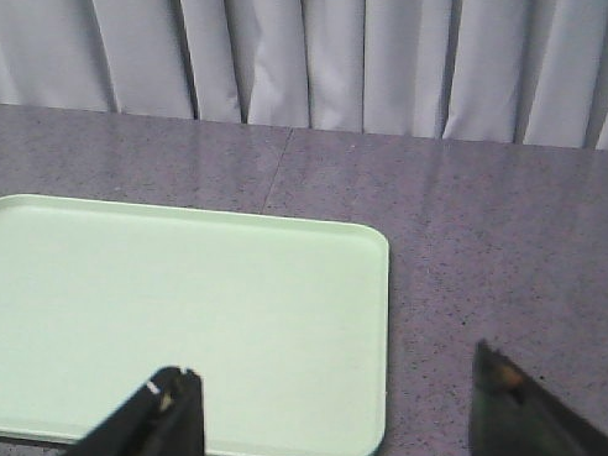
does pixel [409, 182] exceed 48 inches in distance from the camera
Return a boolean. false
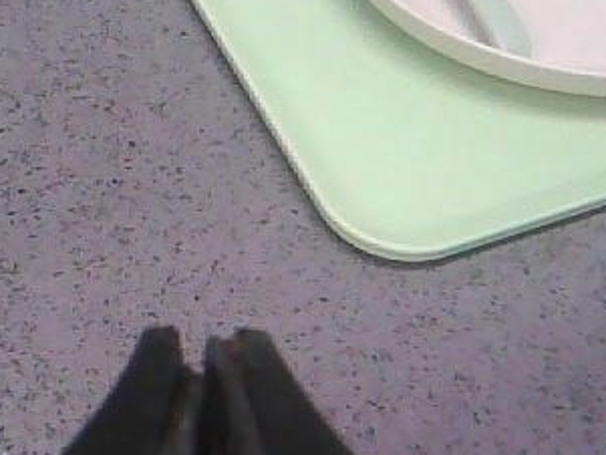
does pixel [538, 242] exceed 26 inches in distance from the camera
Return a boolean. false
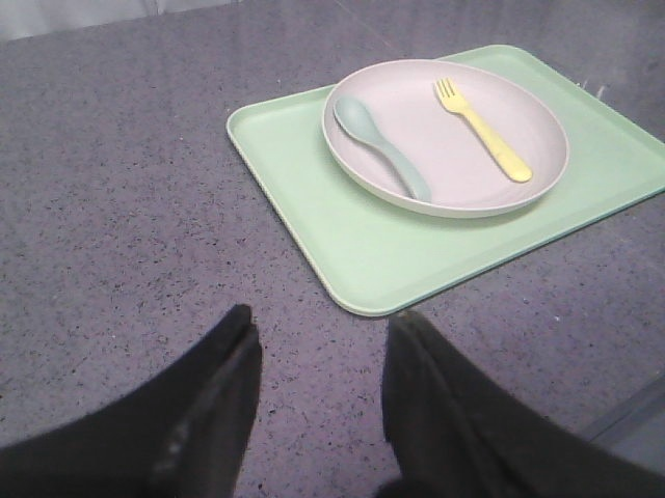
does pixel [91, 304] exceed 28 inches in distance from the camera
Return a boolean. false
